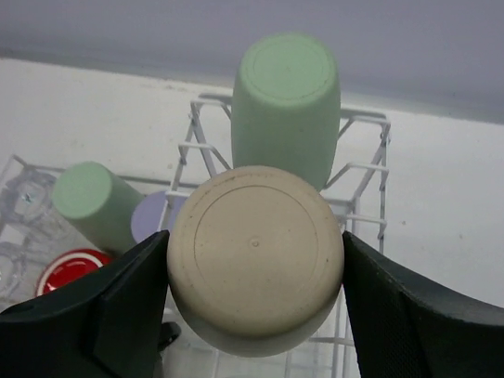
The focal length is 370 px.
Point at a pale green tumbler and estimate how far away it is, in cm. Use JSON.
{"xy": [285, 107], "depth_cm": 18.5}
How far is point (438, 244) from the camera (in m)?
0.481
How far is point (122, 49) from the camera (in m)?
0.626
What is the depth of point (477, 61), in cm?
50.4
